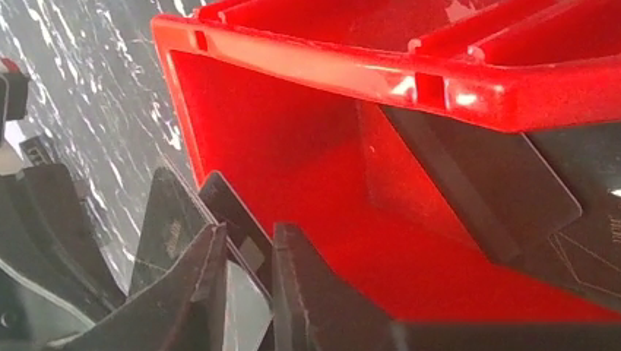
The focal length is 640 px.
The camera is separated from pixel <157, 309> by 9.0 cm.
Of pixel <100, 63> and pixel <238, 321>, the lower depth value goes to pixel <238, 321>.
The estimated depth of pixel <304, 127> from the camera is 25.2 cm.
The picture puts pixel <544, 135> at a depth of 19.6 cm.
